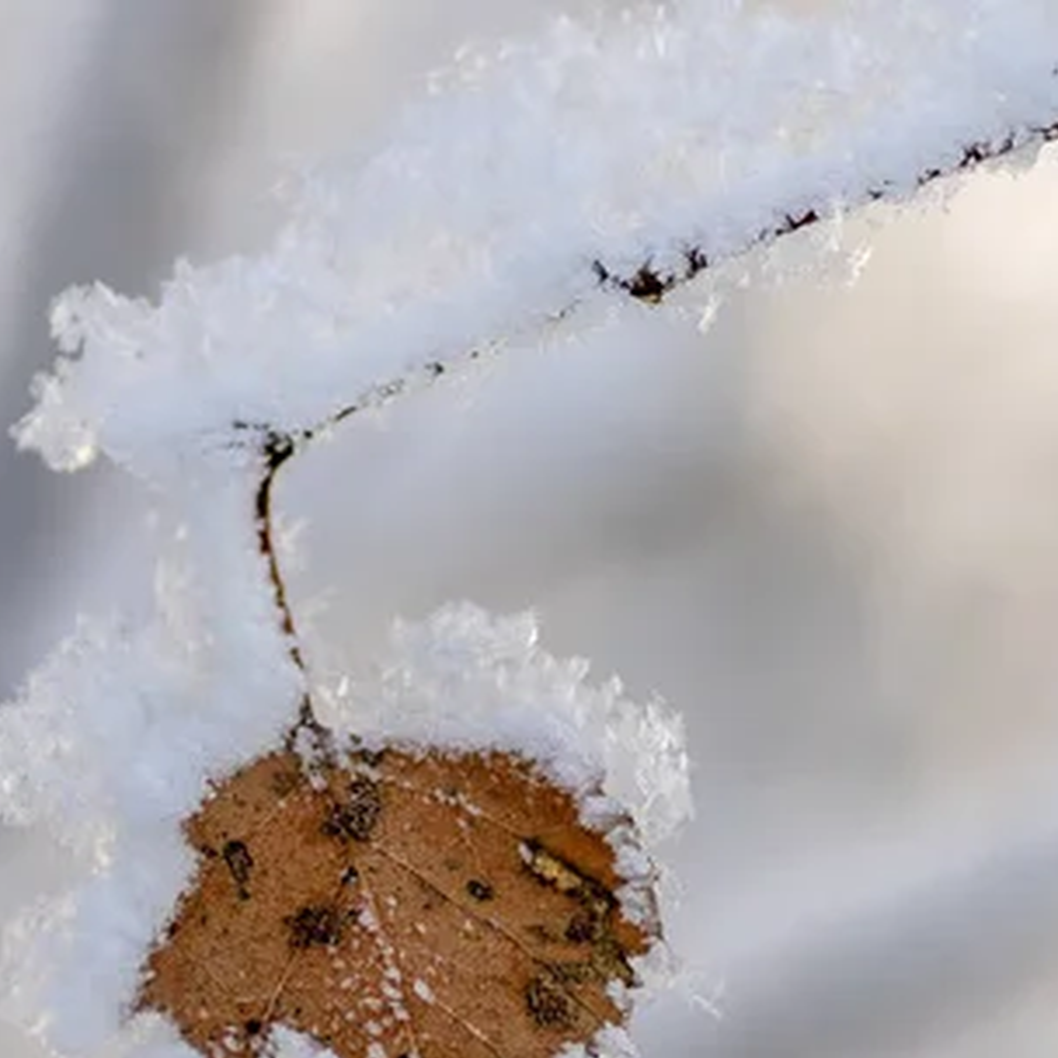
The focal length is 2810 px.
- Say the depth of the frost-covered leaf at (412, 972). I need it in mm. Answer in JSON.
- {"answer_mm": 151}
- What is the depth value of the leaf stem? I need it in mm. Answer in JSON.
- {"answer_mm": 138}
- Please tell me whether the spot at pixel (624, 795) or the spot at pixel (976, 102) is farther from the camera. Answer in JSON.
- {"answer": "spot at pixel (624, 795)"}
- Length of the straight line joining the frost-covered leaf at (412, 972) and the leaf stem at (269, 555)? I need it in mm. Answer in JSON.
- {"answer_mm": 26}
- depth from camera for the spot at pixel (370, 214)
I need it in mm. Answer in JSON.
- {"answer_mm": 132}
- Need depth of the spot at pixel (161, 739) from the camera. I need it in mm. Answer in JSON.
- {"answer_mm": 146}
